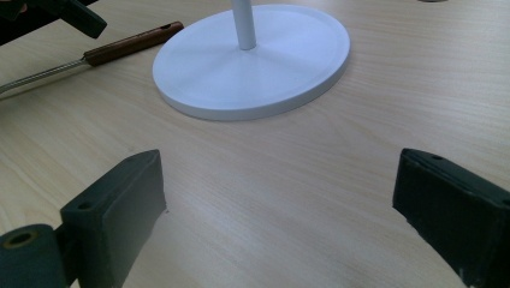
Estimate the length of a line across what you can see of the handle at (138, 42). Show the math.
Real span ≈ 12.6 cm
Endpoints: (85, 61), (183, 27)
Apparent span = √((183 - 85)² + (61 - 27)²) = 104 px
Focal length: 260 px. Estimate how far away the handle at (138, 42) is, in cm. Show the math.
Depth = focal length × real span / apparent span = 260 × 12.6 / 104 = 31.5 cm
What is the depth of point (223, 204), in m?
0.169
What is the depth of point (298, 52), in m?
0.256
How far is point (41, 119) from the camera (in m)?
0.264
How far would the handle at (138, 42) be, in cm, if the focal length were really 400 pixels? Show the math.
Depth = focal length × real span / apparent span = 400 × 12.6 / 104 = 48.5 cm
